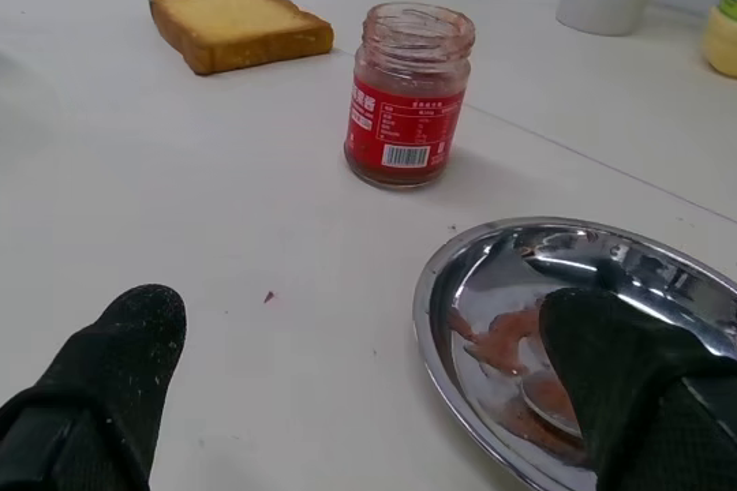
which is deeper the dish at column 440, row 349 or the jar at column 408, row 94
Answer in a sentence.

Seen from the camera, of the dish at column 440, row 349 and the jar at column 408, row 94 the further one is the jar.

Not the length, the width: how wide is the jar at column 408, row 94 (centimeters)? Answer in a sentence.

Width-wise, the jar at column 408, row 94 comes in at 5.8 cm.

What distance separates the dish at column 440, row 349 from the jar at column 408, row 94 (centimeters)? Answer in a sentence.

distance from the dish at column 440, row 349 to the jar at column 408, row 94 is roughly 13.4 cm

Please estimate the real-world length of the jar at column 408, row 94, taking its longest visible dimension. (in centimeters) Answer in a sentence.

The true length of the jar at column 408, row 94, not its pixel size, is 9.2 cm.

